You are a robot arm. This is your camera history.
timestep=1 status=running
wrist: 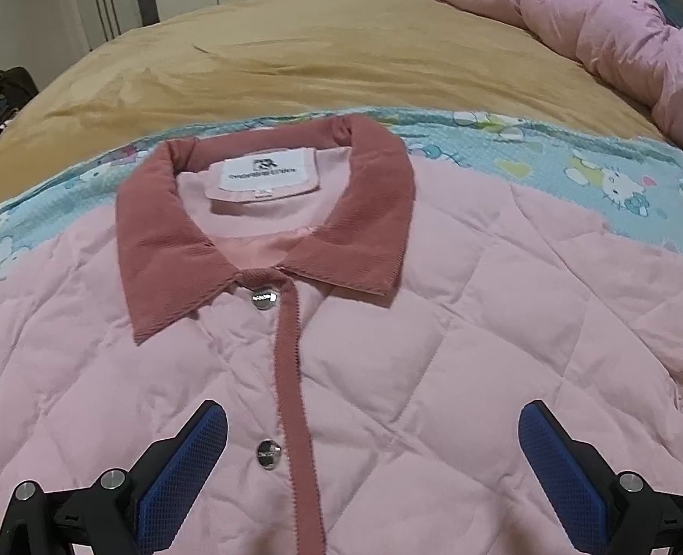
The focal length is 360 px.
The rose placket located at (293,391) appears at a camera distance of 17 centimetres.
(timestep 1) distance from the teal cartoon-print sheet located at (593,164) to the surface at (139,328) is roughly 48 centimetres
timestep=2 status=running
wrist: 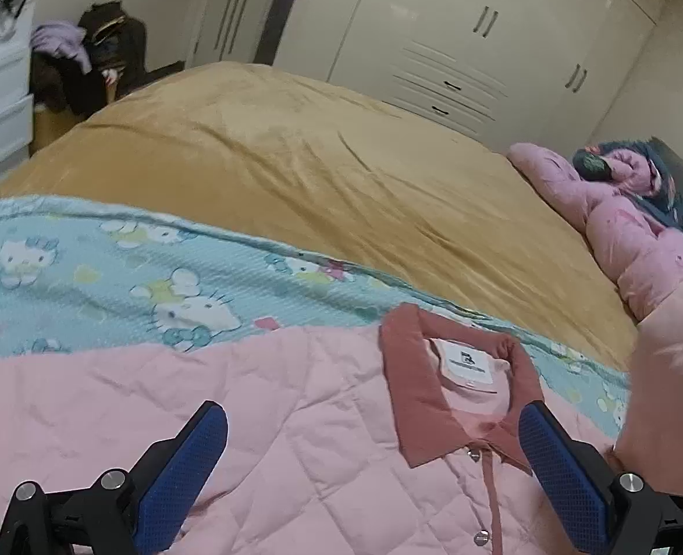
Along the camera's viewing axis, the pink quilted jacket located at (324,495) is 25 centimetres out.
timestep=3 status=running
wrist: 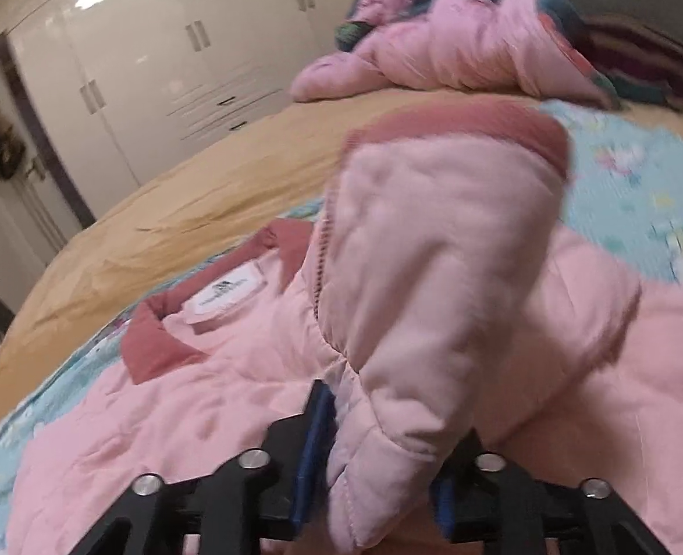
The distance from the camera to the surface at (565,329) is 16 centimetres.
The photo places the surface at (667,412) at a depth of 11 centimetres.
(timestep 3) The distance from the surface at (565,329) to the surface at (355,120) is 82 centimetres.
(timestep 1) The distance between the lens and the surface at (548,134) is 36 centimetres.
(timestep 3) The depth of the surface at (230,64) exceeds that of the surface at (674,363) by 196 centimetres.
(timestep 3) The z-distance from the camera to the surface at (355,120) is 86 centimetres.
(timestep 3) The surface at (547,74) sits 54 centimetres from the camera.
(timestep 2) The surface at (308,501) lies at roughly 24 centimetres from the camera.
